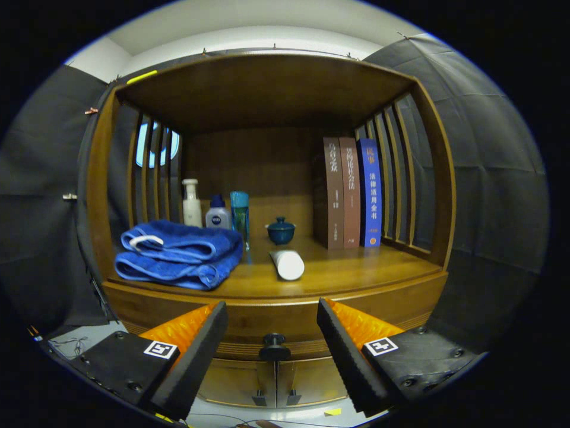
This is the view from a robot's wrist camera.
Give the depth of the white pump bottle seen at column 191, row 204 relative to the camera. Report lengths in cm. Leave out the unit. 41.0
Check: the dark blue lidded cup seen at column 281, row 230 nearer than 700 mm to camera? Yep.
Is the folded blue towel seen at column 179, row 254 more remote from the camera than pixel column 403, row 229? Nope.
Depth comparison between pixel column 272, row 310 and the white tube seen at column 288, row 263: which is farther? white tube seen at column 288, row 263
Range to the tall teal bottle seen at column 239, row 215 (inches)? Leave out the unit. 16.2
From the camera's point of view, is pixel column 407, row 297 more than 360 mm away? Nope.
